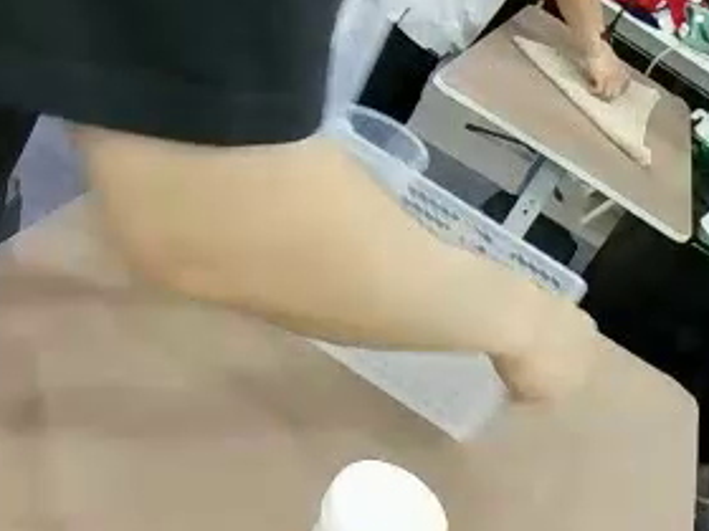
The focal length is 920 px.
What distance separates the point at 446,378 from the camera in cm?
73.9

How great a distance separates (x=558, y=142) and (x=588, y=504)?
1192 mm

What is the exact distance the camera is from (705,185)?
2.086 metres

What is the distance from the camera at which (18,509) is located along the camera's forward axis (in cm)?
48.7

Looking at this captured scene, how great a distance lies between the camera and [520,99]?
6.283ft

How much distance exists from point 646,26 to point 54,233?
3.505m

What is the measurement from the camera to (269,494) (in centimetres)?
58.1

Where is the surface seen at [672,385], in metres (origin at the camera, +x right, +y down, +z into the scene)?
(0.334, 0.126, 0.920)

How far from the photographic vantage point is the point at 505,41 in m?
2.243

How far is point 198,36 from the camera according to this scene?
1.116 ft

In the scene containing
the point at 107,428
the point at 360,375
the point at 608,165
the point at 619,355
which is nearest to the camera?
the point at 107,428

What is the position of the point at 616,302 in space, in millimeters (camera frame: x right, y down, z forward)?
(631, 86, 2149)

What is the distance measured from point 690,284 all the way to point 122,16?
1.831 metres

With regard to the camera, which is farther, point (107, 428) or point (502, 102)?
point (502, 102)

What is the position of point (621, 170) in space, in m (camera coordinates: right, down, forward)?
(0.548, -0.202, 1.836)

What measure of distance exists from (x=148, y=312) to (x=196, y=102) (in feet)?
1.137

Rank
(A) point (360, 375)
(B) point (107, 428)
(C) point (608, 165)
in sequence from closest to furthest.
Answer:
1. (B) point (107, 428)
2. (A) point (360, 375)
3. (C) point (608, 165)

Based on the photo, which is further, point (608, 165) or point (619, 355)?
point (608, 165)

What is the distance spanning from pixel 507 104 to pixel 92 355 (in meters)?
1.394

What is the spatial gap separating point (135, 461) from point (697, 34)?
3.893m

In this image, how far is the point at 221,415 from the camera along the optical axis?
62.2 cm

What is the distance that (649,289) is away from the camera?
2.054 metres

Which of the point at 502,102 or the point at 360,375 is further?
the point at 502,102
